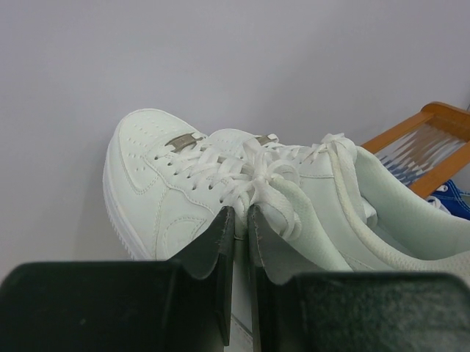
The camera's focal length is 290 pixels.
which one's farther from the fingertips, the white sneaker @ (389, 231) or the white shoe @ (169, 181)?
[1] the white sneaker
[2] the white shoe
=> 1
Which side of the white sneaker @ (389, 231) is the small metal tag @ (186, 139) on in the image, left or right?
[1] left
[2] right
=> 1
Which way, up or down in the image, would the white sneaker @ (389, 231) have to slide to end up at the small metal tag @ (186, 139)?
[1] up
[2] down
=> 1
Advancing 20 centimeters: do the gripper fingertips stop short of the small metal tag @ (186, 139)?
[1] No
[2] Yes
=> 1
